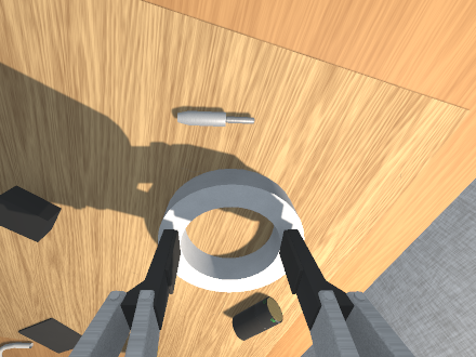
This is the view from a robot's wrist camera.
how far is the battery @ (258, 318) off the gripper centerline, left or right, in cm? Right 3.2 cm
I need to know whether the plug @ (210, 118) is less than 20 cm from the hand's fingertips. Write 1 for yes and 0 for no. 1
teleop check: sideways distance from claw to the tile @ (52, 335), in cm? Left 22.5 cm
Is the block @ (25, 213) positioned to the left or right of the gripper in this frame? Left
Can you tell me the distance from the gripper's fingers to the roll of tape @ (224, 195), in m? 0.037 m
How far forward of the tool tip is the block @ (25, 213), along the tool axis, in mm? 16 mm
